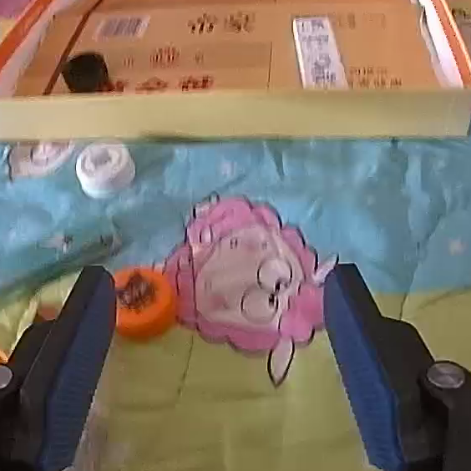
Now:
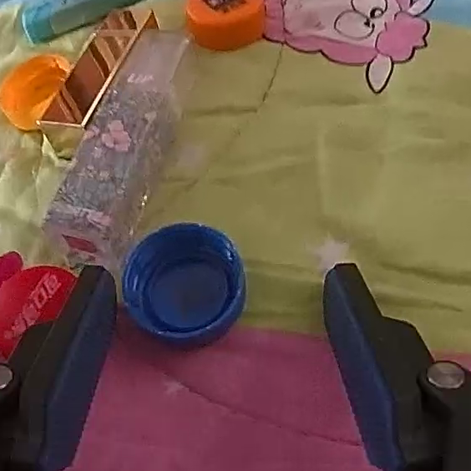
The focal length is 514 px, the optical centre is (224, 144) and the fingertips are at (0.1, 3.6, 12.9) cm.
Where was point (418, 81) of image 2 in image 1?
[316, 368]
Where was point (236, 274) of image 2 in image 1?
out of view
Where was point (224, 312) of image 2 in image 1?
out of view
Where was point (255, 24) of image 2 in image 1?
[166, 317]
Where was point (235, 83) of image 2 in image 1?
[153, 376]
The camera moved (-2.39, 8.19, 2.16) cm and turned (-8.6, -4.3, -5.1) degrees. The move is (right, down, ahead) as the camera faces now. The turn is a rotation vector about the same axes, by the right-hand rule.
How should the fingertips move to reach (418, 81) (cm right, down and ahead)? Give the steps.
Match in image 1: (316, 368)
Lens distortion: too large to triangulate
Estimated depth ≈ 16.7 cm
Right of the camera ≈ 6.7 cm
Down from the camera ≈ -2.2 cm
Offset = (right, down, depth) - fingertips = (6.7, -2.2, 16.7) - (0.1, 3.6, 12.9) = (6.6, -5.8, 3.8) cm
Is that point where the fingertips would close? no
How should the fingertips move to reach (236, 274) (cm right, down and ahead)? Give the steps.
Match in image 1: out of view, so can't triangulate
Estimated depth ≈ 12.0 cm
Right of the camera = (x - centre x) * depth / focal length = (236 - 224) * 12.0 / 514 = 0.3 cm
Down from the camera = (y - centre y) * depth / focal length = (274 - 144) * 12.0 / 514 = 3.0 cm
Offset = (right, down, depth) - fingertips = (0.3, 3.0, 12.0) - (0.1, 3.6, 12.9) = (0.2, -0.6, -0.9) cm
Is that point where the fingertips would close? yes
